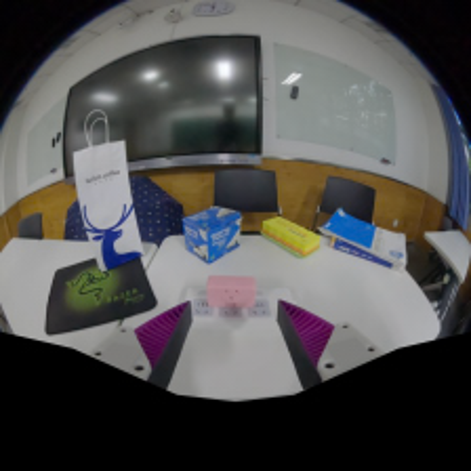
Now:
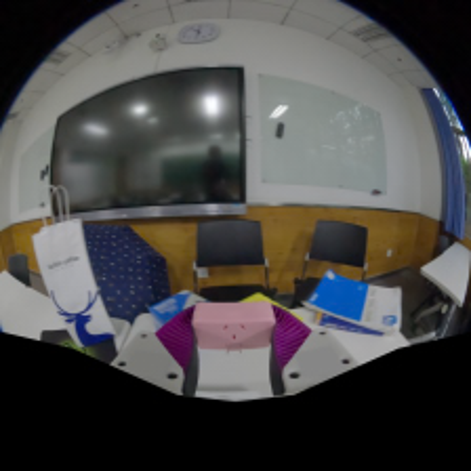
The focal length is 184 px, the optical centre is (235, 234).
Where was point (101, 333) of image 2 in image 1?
[129, 251]
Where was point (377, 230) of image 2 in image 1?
[385, 197]
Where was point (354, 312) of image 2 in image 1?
[364, 242]
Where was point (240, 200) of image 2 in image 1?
[256, 152]
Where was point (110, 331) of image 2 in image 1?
[138, 249]
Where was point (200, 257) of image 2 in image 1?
[217, 201]
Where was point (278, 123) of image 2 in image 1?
[293, 86]
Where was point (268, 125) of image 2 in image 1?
[283, 87]
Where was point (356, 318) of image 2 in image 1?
[366, 245]
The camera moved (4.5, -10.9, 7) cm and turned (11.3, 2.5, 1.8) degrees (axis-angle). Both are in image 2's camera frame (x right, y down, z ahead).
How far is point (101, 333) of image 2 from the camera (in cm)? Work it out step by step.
Same point in image 1: (129, 251)
Lens distortion: too large to triangulate
Depth: about 29.2 cm
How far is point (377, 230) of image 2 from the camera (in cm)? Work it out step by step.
Same point in image 1: (385, 197)
Lens distortion: too large to triangulate
Depth: about 160.5 cm
